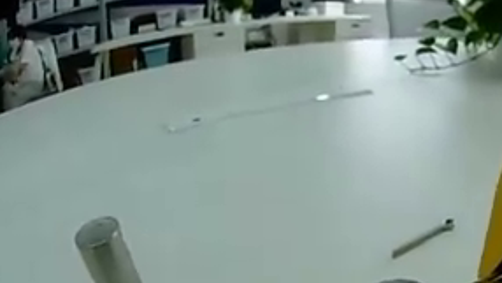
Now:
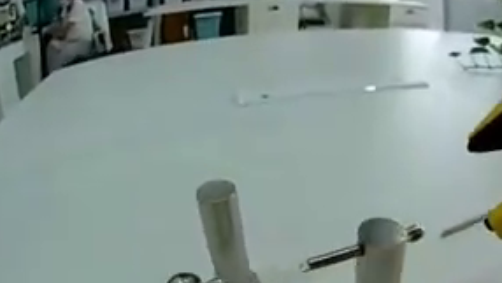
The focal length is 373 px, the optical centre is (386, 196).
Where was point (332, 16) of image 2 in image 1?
[278, 37]
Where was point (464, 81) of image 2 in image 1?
[410, 84]
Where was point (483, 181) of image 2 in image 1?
[436, 194]
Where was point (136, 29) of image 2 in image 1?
[86, 67]
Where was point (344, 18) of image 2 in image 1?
[291, 38]
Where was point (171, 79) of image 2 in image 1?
[106, 113]
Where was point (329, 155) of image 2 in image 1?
[261, 177]
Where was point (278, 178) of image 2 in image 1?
[204, 208]
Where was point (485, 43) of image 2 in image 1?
[430, 43]
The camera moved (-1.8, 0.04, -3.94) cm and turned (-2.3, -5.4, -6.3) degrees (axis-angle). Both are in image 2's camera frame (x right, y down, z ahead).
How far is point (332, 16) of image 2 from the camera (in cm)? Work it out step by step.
Same point in image 1: (278, 37)
Lens distortion: too large to triangulate
Estimated depth ~ 389.5 cm
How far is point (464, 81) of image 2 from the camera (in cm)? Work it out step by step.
Same point in image 1: (410, 84)
Lens distortion: too large to triangulate
Estimated depth ~ 62.5 cm
